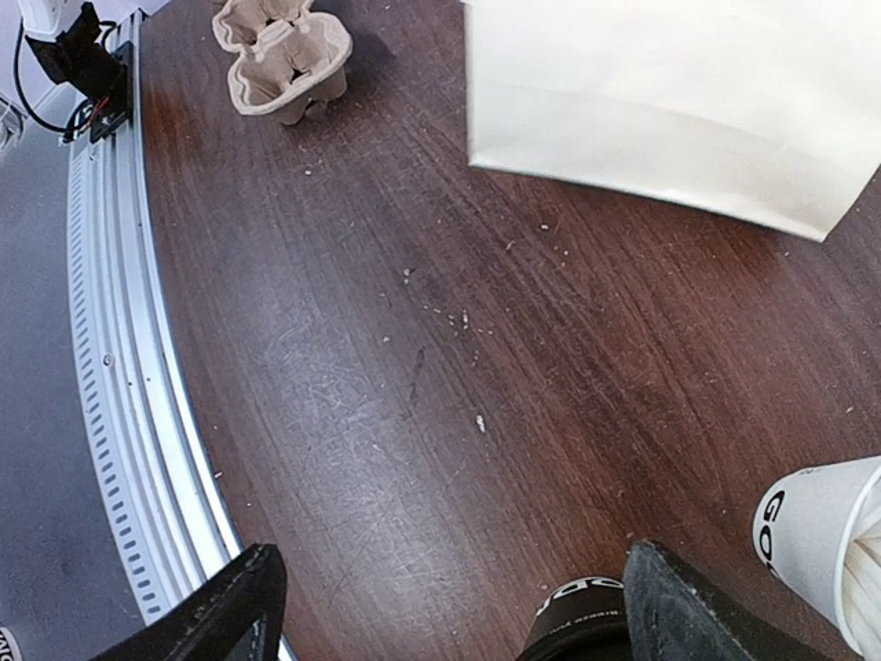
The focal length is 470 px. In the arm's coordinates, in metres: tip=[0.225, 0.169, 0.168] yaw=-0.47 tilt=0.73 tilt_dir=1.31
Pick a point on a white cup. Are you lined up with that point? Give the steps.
White cup: at (808, 512)
Going straight down, the gripper lands at: (509, 508)
Offset right in the image ≈ 0.141 m
Offset up in the image ≈ -0.012 m
Image right, in the arm's axes = (cos(yaw), sin(yaw)) = (cos(-0.47), sin(-0.47)) = (0.892, -0.453)
Image up, in the arm's axes = (-sin(yaw), cos(yaw)) = (0.453, 0.892)
Move = offset right × image right + offset up × image up = 0.141 × (0.892, -0.453) + (-0.012) × (0.453, 0.892) = (0.120, -0.075) m
Target = tip + move = (0.225, 0.169) + (0.120, -0.075) = (0.345, 0.094) m
Length of the move = √(0.120² + (-0.075)²) = 0.142 m
Lined up (within 0.02 m)? 0.142 ≥ 0.02, so no
